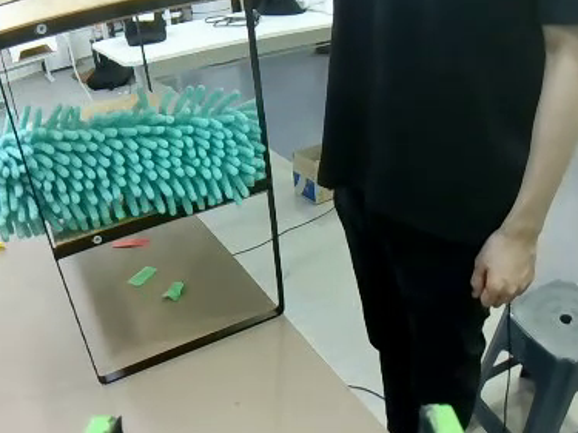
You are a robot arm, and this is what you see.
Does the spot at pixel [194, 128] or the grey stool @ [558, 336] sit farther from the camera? the grey stool @ [558, 336]
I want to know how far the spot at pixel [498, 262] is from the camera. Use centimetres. 61.7 cm
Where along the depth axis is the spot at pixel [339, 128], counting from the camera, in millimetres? 801 mm
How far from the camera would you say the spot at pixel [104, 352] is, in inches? 21.7 in
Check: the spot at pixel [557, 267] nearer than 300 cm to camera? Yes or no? yes
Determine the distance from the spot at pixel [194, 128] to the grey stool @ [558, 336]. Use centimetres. 94.8 cm
